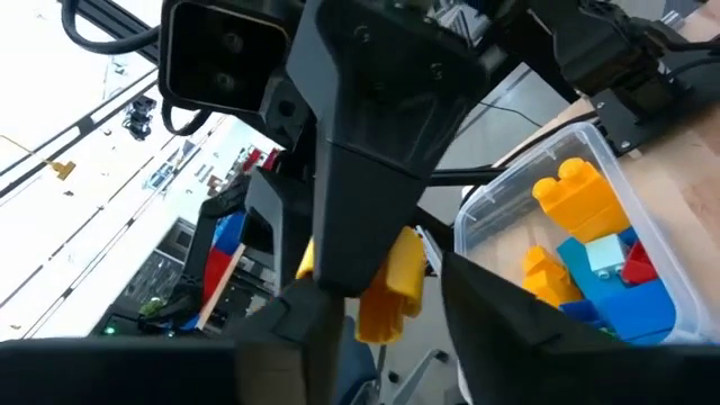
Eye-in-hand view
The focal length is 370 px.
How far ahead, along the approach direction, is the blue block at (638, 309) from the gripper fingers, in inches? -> About 6.5 in
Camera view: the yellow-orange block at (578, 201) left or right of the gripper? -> Right
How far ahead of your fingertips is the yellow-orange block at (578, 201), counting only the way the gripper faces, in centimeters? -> About 26.0 cm
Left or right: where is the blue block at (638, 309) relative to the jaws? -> Right
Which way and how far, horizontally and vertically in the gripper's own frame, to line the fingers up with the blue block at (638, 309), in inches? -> 9.0 in to the right, 5.5 in down
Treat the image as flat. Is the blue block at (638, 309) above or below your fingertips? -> Below
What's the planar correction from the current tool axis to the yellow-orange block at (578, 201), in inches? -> 8.5 in to the right, 3.0 in down
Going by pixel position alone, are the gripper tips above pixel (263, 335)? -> Yes
